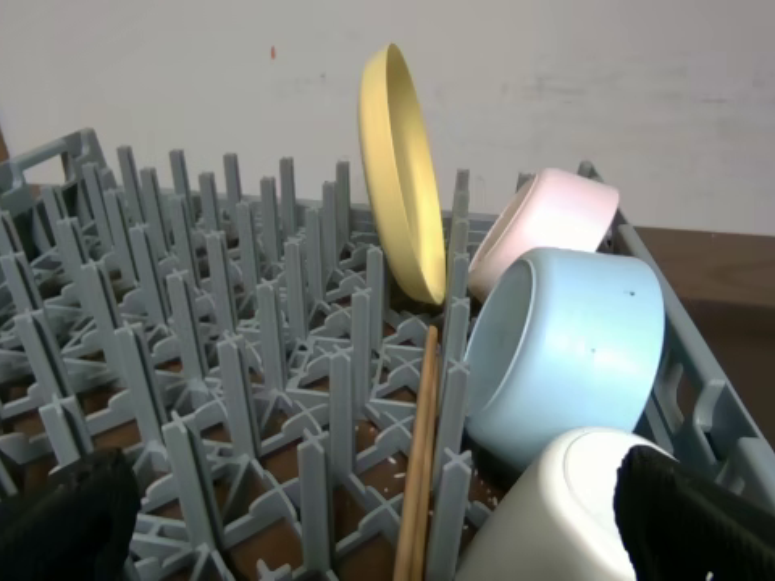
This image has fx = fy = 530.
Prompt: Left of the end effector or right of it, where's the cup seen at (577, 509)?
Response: right

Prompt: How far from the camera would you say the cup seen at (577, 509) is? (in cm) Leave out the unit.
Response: 15.7

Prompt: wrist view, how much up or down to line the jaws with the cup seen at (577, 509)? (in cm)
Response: 5.6 down

